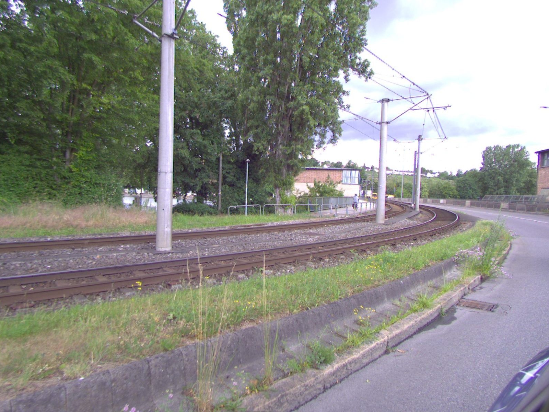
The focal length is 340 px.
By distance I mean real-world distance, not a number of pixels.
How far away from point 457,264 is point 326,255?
8.93 ft

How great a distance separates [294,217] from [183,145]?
30.0ft

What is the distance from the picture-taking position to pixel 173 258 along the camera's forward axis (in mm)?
7277

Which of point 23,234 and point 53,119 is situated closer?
point 23,234

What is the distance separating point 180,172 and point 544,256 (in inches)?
912

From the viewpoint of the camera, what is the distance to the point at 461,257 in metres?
7.71

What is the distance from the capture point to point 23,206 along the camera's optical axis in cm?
1144

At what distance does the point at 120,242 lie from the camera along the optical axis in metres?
9.46

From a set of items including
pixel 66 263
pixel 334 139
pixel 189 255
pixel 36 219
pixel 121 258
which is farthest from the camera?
pixel 334 139

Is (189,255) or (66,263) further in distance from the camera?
(189,255)

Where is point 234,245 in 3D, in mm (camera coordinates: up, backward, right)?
(-1148, -10234, -1228)

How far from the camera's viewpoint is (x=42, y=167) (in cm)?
1467

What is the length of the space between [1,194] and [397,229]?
57.0 feet

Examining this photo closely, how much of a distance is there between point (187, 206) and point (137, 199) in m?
9.11

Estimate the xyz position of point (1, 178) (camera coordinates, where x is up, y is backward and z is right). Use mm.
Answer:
(1124, -13698, -11453)

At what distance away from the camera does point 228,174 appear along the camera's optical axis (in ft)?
85.7

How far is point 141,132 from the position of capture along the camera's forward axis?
15.9 metres

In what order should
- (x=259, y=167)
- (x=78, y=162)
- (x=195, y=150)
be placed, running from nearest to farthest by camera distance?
(x=78, y=162) < (x=195, y=150) < (x=259, y=167)

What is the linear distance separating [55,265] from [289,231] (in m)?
8.98

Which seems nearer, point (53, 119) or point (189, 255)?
point (189, 255)

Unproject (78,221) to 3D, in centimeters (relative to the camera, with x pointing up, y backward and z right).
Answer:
(-54, -1221, -723)

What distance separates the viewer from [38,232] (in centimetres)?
1058

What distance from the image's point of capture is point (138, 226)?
13113mm
